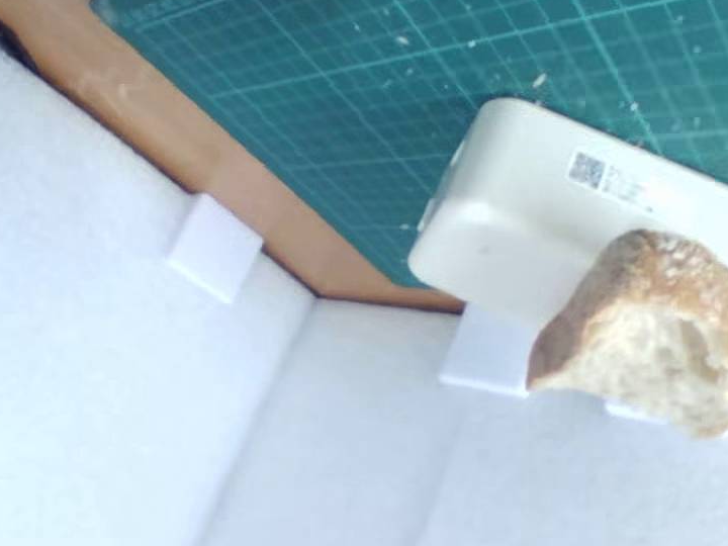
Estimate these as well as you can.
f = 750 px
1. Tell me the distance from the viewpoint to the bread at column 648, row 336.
About 319mm
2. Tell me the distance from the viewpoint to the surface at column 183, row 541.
About 653mm
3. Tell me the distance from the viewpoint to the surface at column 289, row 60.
About 399mm
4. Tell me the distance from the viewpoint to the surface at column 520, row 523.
About 500mm
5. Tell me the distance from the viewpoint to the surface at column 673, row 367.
About 335mm
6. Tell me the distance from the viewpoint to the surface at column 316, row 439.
About 645mm
